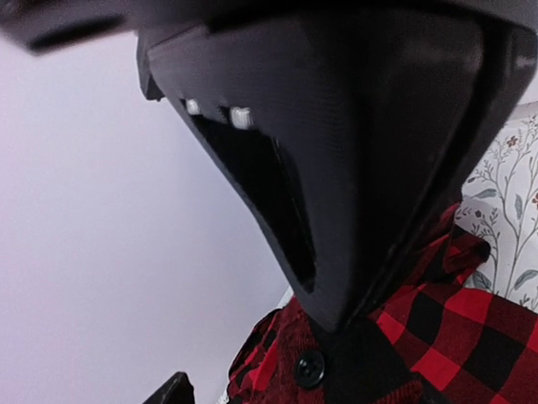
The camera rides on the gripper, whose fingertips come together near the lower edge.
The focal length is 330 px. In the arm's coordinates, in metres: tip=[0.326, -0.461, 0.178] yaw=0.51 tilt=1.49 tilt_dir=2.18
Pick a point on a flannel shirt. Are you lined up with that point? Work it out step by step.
Flannel shirt: at (522, 375)
Where the gripper would land if it went straight down: (296, 388)
Error right in the image ≈ 0.031 m
Error up in the image ≈ 0.034 m
Image right, in the arm's axes = (cos(yaw), sin(yaw)) = (cos(0.51), sin(0.51)) = (0.873, 0.488)
Image up, in the arm's axes = (-sin(yaw), cos(yaw)) = (-0.488, 0.873)
Move = error right × image right + error up × image up = 0.031 × (0.873, 0.488) + 0.034 × (-0.488, 0.873) = (0.010, 0.045) m
Target = tip + move = (0.326, -0.461) + (0.010, 0.045) = (0.336, -0.416) m
Length of the move = √(0.010² + 0.045²) = 0.046 m
Lined up (within 0.02 m)? 0.046 ≥ 0.02, so no
